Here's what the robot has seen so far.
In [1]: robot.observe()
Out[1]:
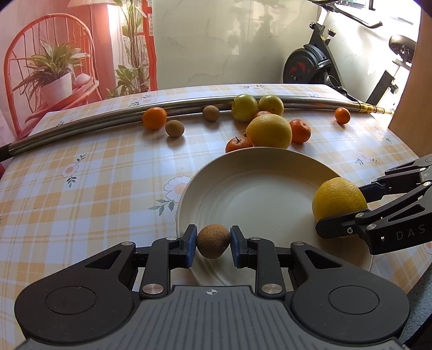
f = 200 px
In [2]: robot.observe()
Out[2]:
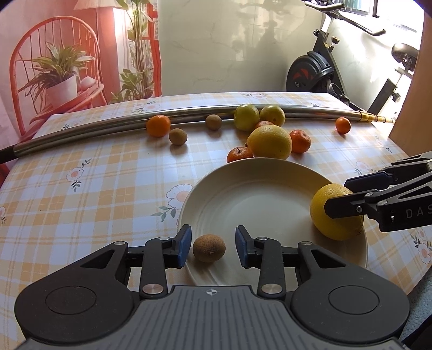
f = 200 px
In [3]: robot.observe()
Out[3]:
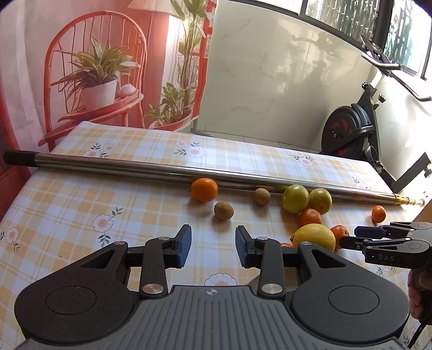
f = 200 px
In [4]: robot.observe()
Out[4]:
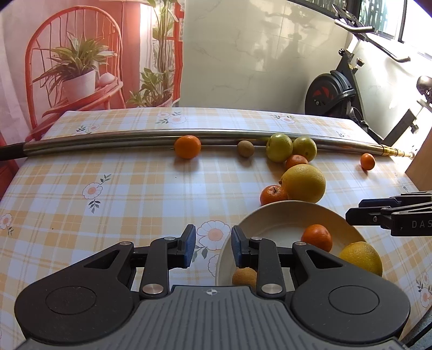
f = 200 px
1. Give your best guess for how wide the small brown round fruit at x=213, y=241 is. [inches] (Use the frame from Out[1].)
It measures about 0.9 inches.
